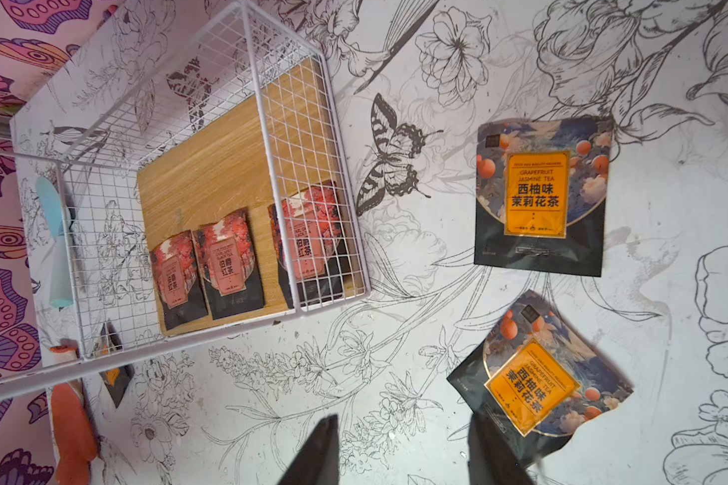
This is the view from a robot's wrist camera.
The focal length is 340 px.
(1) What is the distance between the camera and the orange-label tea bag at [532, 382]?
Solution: 21.8 cm.
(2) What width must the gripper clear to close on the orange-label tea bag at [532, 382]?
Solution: 4.9 cm.
